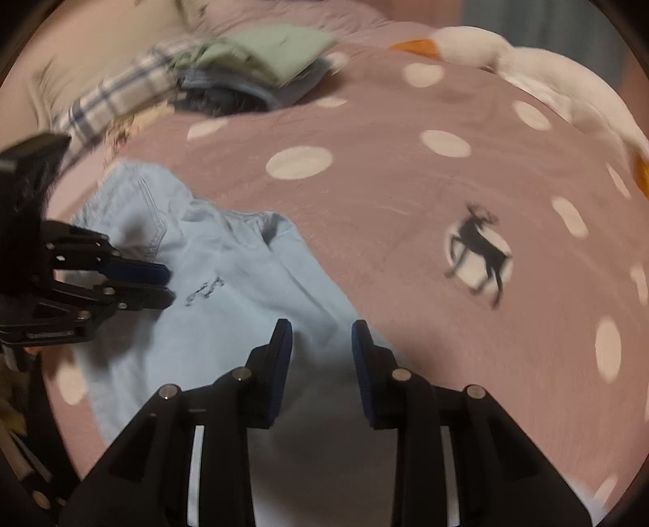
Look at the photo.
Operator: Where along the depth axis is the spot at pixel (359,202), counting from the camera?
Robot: Around 20.5 cm.
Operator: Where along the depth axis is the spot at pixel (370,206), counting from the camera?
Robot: Around 20.2 cm.
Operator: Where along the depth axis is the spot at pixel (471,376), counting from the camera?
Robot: Around 12.5 cm.
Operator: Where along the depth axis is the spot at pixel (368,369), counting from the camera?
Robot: Around 8.4 cm.
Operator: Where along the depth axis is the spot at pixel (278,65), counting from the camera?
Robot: Around 24.8 cm.
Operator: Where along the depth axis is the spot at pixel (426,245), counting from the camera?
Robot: Around 17.9 cm.
